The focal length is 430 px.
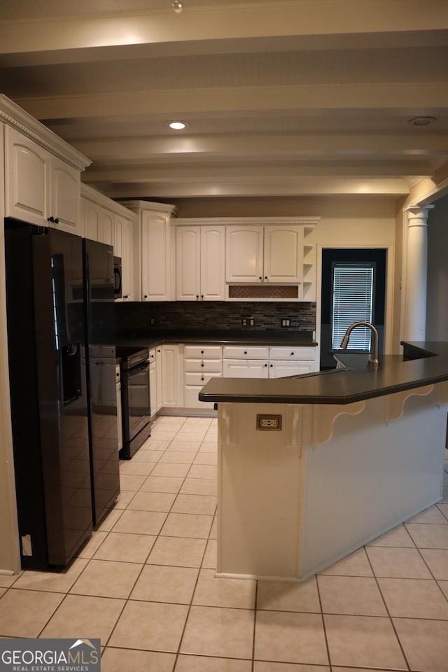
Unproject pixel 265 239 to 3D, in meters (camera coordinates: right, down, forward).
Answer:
(0.48, -1.12, 5.02)

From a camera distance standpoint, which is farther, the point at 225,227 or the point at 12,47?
the point at 225,227

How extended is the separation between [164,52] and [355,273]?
412 centimetres

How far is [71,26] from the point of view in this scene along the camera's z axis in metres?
2.04

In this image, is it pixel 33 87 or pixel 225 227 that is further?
pixel 225 227

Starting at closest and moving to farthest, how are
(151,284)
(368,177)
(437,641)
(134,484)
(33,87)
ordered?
(437,641) → (33,87) → (134,484) → (368,177) → (151,284)

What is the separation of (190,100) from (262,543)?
100 inches

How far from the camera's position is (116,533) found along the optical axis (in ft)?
8.75

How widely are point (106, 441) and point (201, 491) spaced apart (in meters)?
0.85

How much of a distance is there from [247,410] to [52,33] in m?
2.02

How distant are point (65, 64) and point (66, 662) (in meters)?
2.78

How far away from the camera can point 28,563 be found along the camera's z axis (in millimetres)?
2291

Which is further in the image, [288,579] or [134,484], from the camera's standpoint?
[134,484]

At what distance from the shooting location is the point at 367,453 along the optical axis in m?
2.46

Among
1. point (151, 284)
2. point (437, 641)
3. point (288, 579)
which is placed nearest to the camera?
point (437, 641)

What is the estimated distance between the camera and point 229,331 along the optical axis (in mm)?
5535

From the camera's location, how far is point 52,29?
6.74 ft

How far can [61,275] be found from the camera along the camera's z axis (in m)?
2.18

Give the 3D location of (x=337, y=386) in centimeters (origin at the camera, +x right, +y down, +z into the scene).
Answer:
(55, 25, 212)

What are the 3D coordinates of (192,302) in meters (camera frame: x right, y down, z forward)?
(-0.40, -0.43, 5.55)

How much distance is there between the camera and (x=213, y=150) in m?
3.30

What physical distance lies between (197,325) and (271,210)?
1702mm

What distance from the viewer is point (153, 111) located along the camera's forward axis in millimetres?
2691
